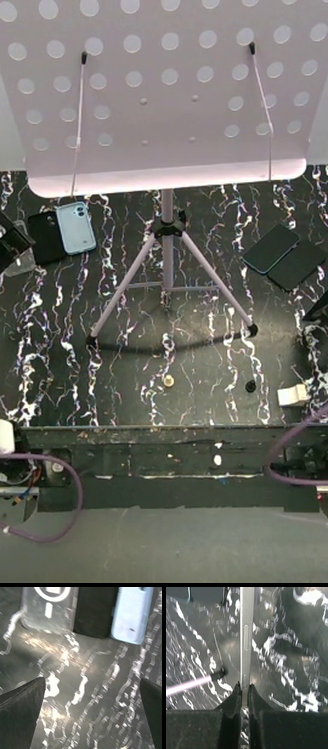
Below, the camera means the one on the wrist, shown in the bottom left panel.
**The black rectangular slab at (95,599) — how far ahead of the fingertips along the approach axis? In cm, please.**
18.0 cm

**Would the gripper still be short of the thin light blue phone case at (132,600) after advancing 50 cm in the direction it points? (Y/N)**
N

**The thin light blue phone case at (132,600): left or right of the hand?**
right

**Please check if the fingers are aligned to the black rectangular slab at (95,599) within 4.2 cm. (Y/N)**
Y

